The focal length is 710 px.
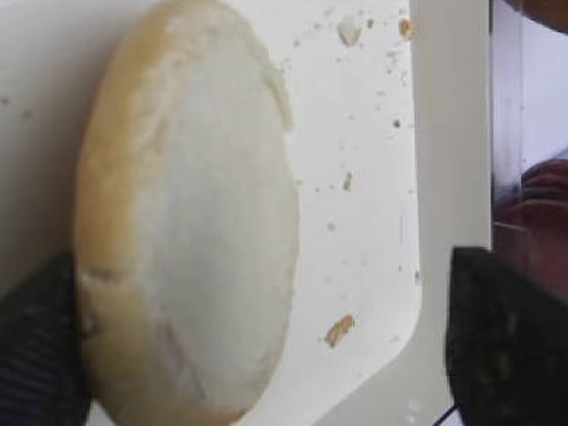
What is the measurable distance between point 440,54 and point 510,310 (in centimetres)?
15.4

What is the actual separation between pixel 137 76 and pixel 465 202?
16.0cm

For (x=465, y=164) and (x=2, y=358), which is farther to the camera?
(x=465, y=164)

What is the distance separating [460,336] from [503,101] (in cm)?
16.9

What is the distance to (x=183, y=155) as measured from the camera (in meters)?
0.125

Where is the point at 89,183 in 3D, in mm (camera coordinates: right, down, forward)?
(-31, -5, 113)

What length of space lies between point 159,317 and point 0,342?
3.2cm

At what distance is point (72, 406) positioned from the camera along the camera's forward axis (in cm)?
10.9

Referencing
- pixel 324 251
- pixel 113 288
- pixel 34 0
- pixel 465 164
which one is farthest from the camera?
pixel 465 164

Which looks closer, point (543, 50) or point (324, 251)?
point (324, 251)

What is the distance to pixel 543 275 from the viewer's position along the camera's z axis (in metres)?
0.259

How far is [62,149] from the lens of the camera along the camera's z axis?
15.2cm

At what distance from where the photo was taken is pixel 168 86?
12.1 centimetres

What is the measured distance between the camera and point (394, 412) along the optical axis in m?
0.249

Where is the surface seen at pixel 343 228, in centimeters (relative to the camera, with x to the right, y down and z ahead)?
(1.9, 0.5, 22.9)

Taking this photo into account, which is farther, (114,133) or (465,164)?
(465,164)

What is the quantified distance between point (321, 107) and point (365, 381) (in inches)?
4.00

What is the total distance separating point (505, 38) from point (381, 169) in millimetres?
89

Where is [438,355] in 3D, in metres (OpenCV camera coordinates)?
(0.056, 0.051, 0.269)

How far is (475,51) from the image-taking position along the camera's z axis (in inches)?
9.01

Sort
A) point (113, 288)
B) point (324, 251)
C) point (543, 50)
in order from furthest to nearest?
point (543, 50) → point (324, 251) → point (113, 288)

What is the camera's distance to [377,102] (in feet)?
0.753

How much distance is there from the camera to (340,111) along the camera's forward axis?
0.711 ft
